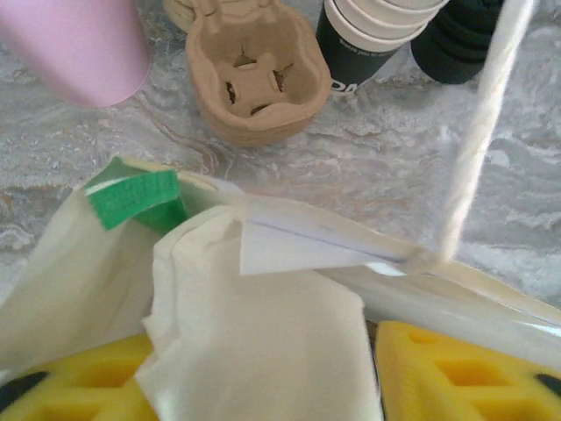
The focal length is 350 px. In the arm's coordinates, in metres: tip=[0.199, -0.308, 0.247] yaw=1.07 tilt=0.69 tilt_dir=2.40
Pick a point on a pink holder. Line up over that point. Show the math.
Pink holder: at (84, 47)
Where the gripper would land: (240, 304)
Error right in the image ≈ -0.125 m
Error up in the image ≈ 0.186 m
Image right, in the arm's axes = (cos(yaw), sin(yaw)) = (cos(1.07), sin(1.07)) = (0.480, 0.877)
Image up, in the arm's axes = (-sin(yaw), cos(yaw)) = (-0.877, 0.480)
Move = error right × image right + error up × image up = -0.125 × (0.480, 0.877) + 0.186 × (-0.877, 0.480) = (-0.223, -0.020) m
Target = tip + move = (0.199, -0.308) + (-0.223, -0.020) = (-0.024, -0.328) m
Distance to move = √((-0.223)² + (-0.020)²) = 0.224 m
Lined up already (within 0.02 m)? 0.224 ≥ 0.02, so no
